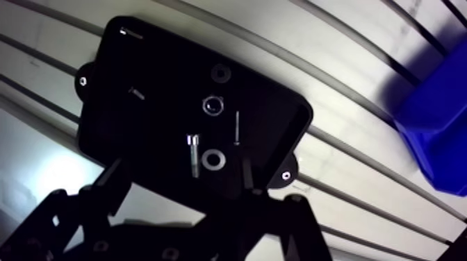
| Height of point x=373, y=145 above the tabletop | 0.000 m |
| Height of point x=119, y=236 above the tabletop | 0.172 m |
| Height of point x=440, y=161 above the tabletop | 0.021 m |
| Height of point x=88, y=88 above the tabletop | 0.018 m |
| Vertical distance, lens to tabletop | 0.235 m |
